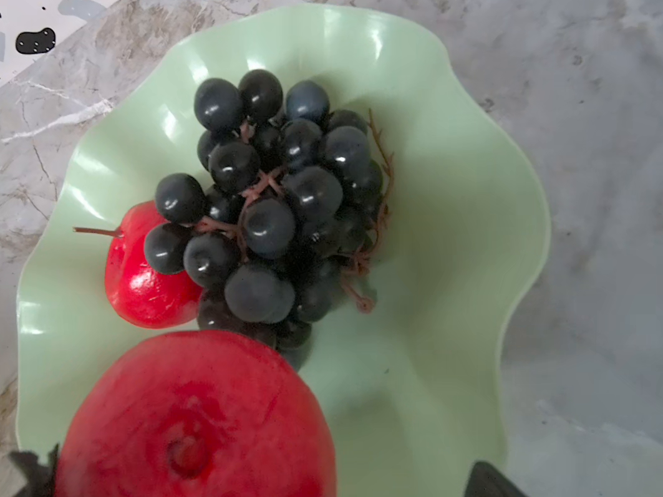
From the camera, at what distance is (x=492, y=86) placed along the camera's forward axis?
0.692 ft

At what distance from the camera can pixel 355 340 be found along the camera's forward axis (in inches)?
7.48

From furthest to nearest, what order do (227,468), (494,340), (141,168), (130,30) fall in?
(130,30) > (141,168) > (494,340) > (227,468)

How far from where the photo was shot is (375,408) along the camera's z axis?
17.1cm

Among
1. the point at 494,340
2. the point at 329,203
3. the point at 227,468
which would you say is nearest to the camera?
the point at 227,468

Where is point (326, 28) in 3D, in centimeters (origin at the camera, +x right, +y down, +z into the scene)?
(-0.3, -8.3, 17.1)

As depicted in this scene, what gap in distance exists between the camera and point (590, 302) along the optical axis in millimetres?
172

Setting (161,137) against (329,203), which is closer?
(329,203)

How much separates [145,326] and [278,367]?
0.364ft

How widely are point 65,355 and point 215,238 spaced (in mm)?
114

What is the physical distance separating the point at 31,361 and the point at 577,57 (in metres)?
0.282

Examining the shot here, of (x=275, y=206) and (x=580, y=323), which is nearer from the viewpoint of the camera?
(x=275, y=206)

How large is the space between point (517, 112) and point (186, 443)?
0.625 feet

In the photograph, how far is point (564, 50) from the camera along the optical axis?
205mm

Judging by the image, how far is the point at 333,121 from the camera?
6.43 inches

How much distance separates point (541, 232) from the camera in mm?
125

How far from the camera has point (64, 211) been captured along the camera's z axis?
0.683ft

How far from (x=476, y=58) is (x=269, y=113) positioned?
0.117m

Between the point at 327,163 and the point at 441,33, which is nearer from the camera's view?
the point at 327,163

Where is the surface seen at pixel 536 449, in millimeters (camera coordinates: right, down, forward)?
(71, 67, 163)

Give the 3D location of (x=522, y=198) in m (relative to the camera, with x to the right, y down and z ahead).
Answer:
(0.053, -0.013, 0.129)

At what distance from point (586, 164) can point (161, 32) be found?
0.304 m

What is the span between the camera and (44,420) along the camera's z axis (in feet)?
0.555
